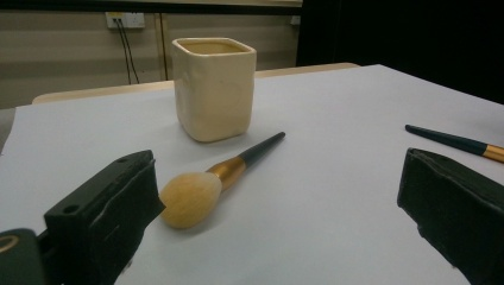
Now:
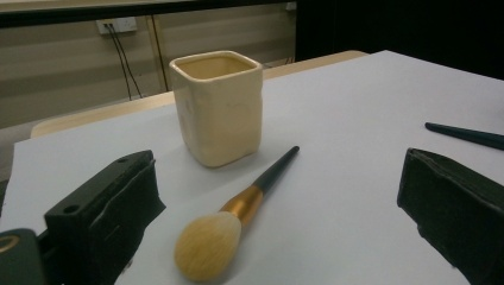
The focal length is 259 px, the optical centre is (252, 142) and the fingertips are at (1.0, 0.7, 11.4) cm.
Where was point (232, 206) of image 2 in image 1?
[216, 169]
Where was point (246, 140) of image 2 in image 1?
[236, 120]
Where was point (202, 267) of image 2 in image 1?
[182, 212]
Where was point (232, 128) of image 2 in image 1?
[223, 105]
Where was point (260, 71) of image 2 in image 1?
[254, 56]
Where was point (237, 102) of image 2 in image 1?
[230, 81]
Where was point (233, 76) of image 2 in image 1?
[228, 55]
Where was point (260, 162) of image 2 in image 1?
[247, 142]
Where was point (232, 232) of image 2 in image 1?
[212, 187]
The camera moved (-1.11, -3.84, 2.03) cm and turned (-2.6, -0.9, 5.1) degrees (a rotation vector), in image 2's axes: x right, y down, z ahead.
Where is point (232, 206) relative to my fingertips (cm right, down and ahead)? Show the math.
Match in image 1: (216, 169)
Lens distortion: small
With the camera's turn undone = (216, 169) rotated by (2.6, 0.9, -5.1) degrees = (222, 160)
Disparity in y = 160 - 206 = -46 px
Pixels from centre = 160 - 142 = 18 px
Depth = (focal length * move down - pixels from centre * move ahead) / disparity = (259 * (-3.84) - 18 * 2.03) / (-46) = (-994.56 - 36.54) / (-46) = -1031.1 / (-46) = 22.4 cm
Right of the camera = (x - centre x) * depth / focal length = (232 - 252) * 22.4 / 259 = -1.7 cm
Down from the camera = (y - centre y) * depth / focal length = (206 - 142) * 22.4 / 259 = 5.5 cm
From the fingertips = (right, down, depth) - fingertips = (-1.7, 5.5, 22.4) - (1.0, 0.7, 11.4) = (-2.7, 4.8, 11.0) cm
Between the fingers? no
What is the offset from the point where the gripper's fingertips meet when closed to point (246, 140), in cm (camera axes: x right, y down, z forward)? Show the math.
Match in image 1: (236, 120)
Lens distortion: small
With the camera's turn undone = (236, 120) rotated by (2.6, 0.9, -5.1) degrees = (238, 109)
Disparity in y = 109 - 140 = -31 px
Pixels from centre = 109 - 142 = -33 px
Depth = (focal length * move down - pixels from centre * move ahead) / disparity = (259 * (-3.84) - (-33) * 2.03) / (-31) = (-994.56 - (-66.99)) / (-31) = -927.57 / (-31) = 29.9 cm
Right of the camera = (x - centre x) * depth / focal length = (246 - 252) * 29.9 / 259 = -0.7 cm
Down from the camera = (y - centre y) * depth / focal length = (140 - 142) * 29.9 / 259 = -0.2 cm
From the fingertips = (right, down, depth) - fingertips = (-0.7, -0.2, 29.9) - (1.0, 0.7, 11.4) = (-1.7, -0.9, 18.5) cm
Between the fingers? no
